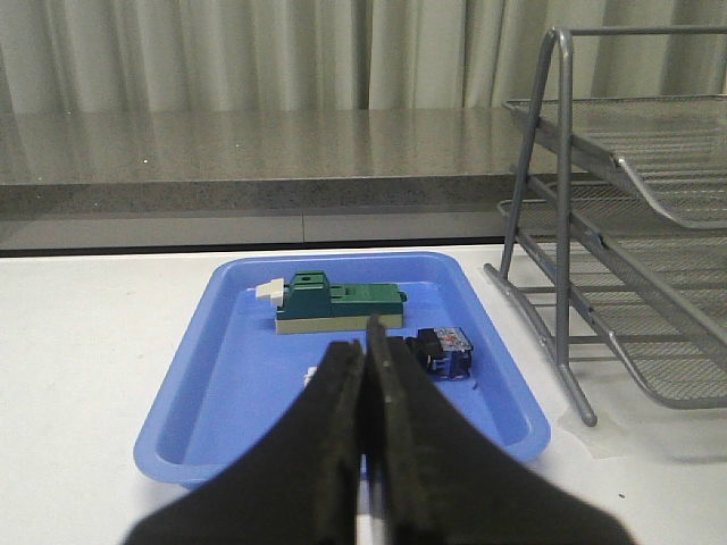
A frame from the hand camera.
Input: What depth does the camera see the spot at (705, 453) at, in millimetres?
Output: Looks like 379 millimetres.
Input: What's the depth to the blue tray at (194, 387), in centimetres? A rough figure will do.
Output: I'd estimate 43 centimetres.
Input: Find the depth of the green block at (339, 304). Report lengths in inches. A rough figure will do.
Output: It's 20 inches away.
